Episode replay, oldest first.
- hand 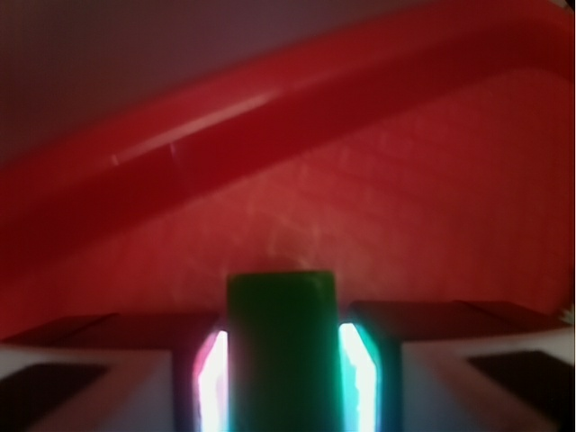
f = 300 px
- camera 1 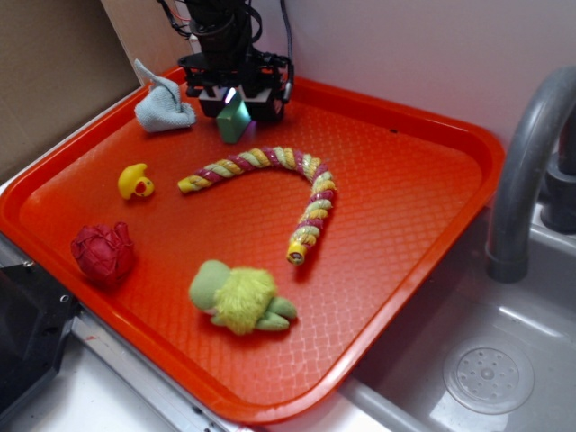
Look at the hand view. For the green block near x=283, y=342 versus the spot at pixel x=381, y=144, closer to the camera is the green block near x=283, y=342.
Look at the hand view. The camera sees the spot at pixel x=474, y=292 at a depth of 7.2 centimeters.
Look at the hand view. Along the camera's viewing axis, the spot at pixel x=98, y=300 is 6.7 centimeters out.
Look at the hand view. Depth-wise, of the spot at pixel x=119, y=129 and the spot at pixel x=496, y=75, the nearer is the spot at pixel x=119, y=129.
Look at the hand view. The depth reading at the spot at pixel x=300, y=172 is 7.5 centimeters.
